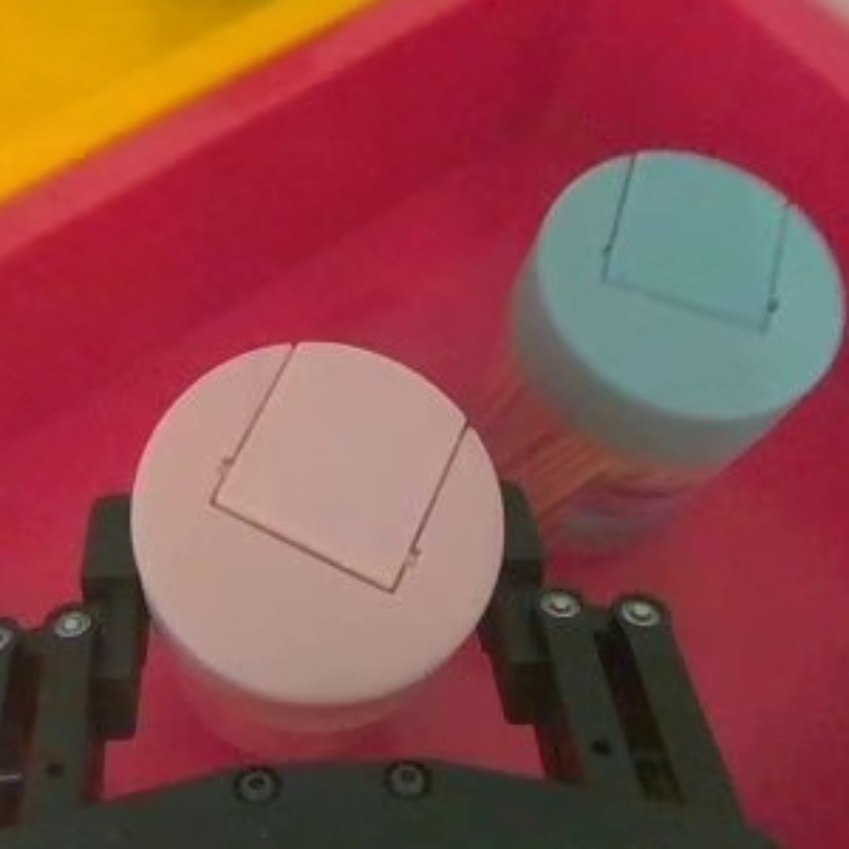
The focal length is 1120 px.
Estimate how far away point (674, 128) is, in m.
0.252
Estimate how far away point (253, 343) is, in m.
0.256
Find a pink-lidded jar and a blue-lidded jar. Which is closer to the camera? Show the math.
Pink-lidded jar: pixel (315, 519), depth ≈ 14.3 cm
Blue-lidded jar: pixel (677, 312), depth ≈ 17.2 cm
Compare the depths: 14.3 < 17.2
Closer: pink-lidded jar
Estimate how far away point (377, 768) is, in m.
0.108
